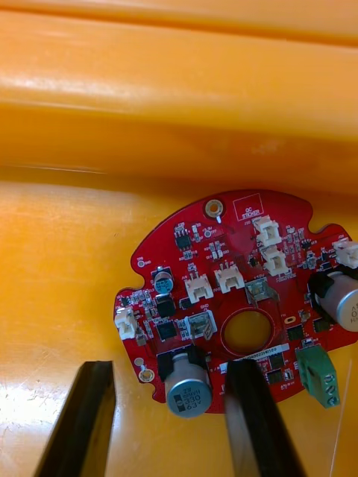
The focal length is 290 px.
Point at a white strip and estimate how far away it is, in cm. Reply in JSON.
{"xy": [261, 355], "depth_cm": 11.5}
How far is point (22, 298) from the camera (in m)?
0.115
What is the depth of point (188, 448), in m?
0.123
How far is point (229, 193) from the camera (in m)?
0.101
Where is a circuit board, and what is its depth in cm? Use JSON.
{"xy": [216, 258], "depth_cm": 10.4}
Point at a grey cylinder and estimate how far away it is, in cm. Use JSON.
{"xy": [188, 390], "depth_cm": 9.6}
